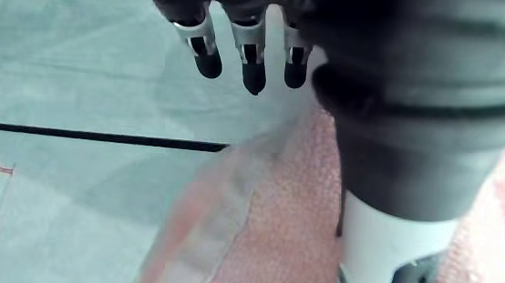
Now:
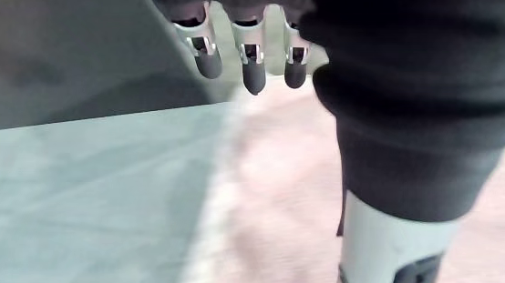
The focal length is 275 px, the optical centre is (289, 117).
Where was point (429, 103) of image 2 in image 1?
on the gripper
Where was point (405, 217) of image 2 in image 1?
on the gripper
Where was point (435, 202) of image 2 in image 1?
on the gripper
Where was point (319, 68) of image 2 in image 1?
on the gripper
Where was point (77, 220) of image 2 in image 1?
[29, 57]
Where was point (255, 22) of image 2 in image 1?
on the gripper
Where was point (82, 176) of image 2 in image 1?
[28, 12]
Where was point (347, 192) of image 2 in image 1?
on the gripper
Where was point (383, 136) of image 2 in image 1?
on the gripper
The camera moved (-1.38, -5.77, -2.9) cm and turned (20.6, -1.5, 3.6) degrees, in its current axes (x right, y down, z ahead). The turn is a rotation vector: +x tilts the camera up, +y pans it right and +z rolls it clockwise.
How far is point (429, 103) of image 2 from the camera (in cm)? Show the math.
Match in image 1: it moves with the camera, so can't triangulate
Estimated depth ≈ 5.8 cm
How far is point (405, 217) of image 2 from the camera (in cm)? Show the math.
Match in image 1: it moves with the camera, so can't triangulate
Estimated depth ≈ 7.2 cm
